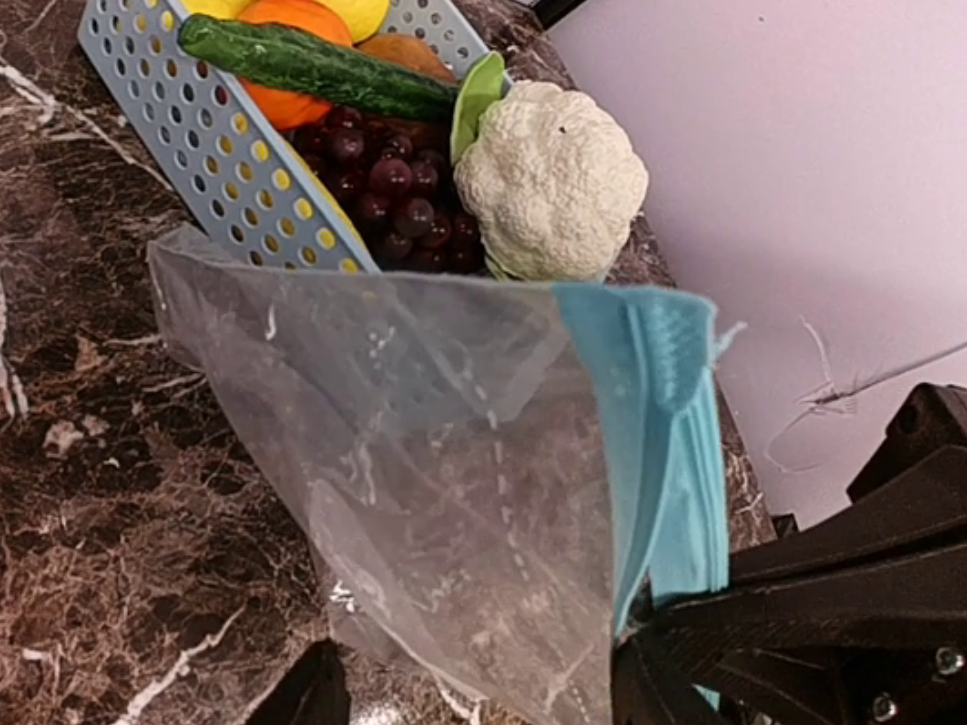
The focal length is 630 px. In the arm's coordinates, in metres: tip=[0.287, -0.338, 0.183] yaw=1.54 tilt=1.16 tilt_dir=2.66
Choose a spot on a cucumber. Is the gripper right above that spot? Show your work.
Cucumber: pixel (310, 64)
Where the gripper would land: (168, 653)
Offset right in the image ~ -0.025 m, after correcting for the viewing angle (in raw pixels, the point is right of the landing spot)
Offset up in the image ~ 0.212 m
Image right, in the arm's axes = (cos(yaw), sin(yaw)) = (cos(1.54), sin(1.54)) = (0.031, 1.000)
Image up, in the arm's axes = (-sin(yaw), cos(yaw)) = (-1.000, 0.031)
Move = offset right * image right + offset up * image up = -0.025 * (0.031, 1.000) + 0.212 * (-1.000, 0.031) = (-0.213, -0.018) m
Goal = tip + move = (0.287, -0.338) + (-0.213, -0.018) = (0.074, -0.356) m
Length of the move = sqrt((-0.213)**2 + (-0.018)**2) = 0.214 m
Lined up (within 0.02 m)? 0.214 >= 0.02, so no
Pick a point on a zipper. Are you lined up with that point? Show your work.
Zipper: pixel (674, 427)
Where the gripper would land: (168, 653)
Offset right in the image ~ -0.008 m, after correcting for the viewing angle (in raw pixels, the point is right of the landing spot)
Offset up in the image ~ 0.027 m
Image right, in the arm's axes = (cos(yaw), sin(yaw)) = (cos(1.54), sin(1.54)) = (0.031, 1.000)
Image up, in the arm's axes = (-sin(yaw), cos(yaw)) = (-1.000, 0.031)
Move = offset right * image right + offset up * image up = -0.008 * (0.031, 1.000) + 0.027 * (-1.000, 0.031) = (-0.027, -0.007) m
Goal = tip + move = (0.287, -0.338) + (-0.027, -0.007) = (0.260, -0.345) m
Length of the move = sqrt((-0.027)**2 + (-0.007)**2) = 0.028 m
Lined up (within 0.02 m)? 0.028 >= 0.02, so no
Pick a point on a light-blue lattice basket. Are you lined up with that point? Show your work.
Light-blue lattice basket: pixel (173, 97)
Where the gripper would land: (168, 653)
Offset right in the image ~ -0.065 m
Offset up in the image ~ 0.210 m
Image right, in the arm's axes = (cos(yaw), sin(yaw)) = (cos(1.54), sin(1.54)) = (0.031, 1.000)
Image up, in the arm's axes = (-sin(yaw), cos(yaw)) = (-1.000, 0.031)
Move = offset right * image right + offset up * image up = -0.065 * (0.031, 1.000) + 0.210 * (-1.000, 0.031) = (-0.212, -0.058) m
Goal = tip + move = (0.287, -0.338) + (-0.212, -0.058) = (0.075, -0.396) m
Length of the move = sqrt((-0.212)**2 + (-0.058)**2) = 0.220 m
Lined up (within 0.02 m)? 0.220 >= 0.02, so no
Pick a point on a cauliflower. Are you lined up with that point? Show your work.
Cauliflower: pixel (550, 183)
Where the gripper would land: (168, 653)
Offset right in the image ~ 0.107 m
Offset up in the image ~ 0.221 m
Image right, in the arm's axes = (cos(yaw), sin(yaw)) = (cos(1.54), sin(1.54)) = (0.031, 1.000)
Image up, in the arm's axes = (-sin(yaw), cos(yaw)) = (-1.000, 0.031)
Move = offset right * image right + offset up * image up = 0.107 * (0.031, 1.000) + 0.221 * (-1.000, 0.031) = (-0.218, 0.114) m
Goal = tip + move = (0.287, -0.338) + (-0.218, 0.114) = (0.069, -0.224) m
Length of the move = sqrt((-0.218)**2 + 0.114**2) = 0.246 m
Lined up (within 0.02 m)? 0.246 >= 0.02, so no
